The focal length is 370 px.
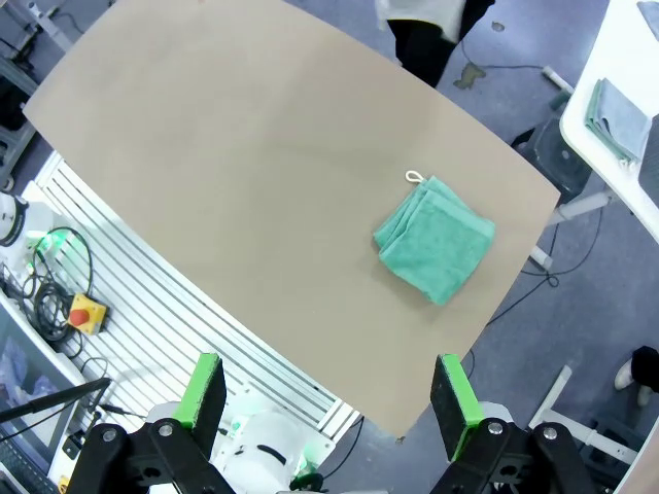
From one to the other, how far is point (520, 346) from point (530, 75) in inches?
56.74

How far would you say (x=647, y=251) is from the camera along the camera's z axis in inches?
62.61

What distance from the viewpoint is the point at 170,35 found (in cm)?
70.8

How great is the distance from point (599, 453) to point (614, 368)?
46.4 centimetres

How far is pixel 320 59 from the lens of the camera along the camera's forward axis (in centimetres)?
70.3

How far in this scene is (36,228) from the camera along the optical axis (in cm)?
71.6

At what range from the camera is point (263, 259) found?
0.656m

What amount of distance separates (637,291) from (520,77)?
1361 mm

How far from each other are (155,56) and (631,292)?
2327mm

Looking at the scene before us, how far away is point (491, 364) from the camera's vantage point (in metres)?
1.519

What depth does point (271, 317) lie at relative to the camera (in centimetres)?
64.5

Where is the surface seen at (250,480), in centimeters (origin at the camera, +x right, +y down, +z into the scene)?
(-12.5, 35.2, 49.7)

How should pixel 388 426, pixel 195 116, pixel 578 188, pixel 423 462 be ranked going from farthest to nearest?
pixel 423 462
pixel 578 188
pixel 195 116
pixel 388 426

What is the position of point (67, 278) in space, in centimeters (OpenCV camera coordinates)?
(-66.8, 6.1, 77.6)

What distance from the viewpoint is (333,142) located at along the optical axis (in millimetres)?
683

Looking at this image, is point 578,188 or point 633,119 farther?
point 578,188

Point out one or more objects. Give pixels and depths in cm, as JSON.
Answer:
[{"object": "green towel", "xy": [434, 239], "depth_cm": 64.2}]

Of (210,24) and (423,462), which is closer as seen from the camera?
(210,24)
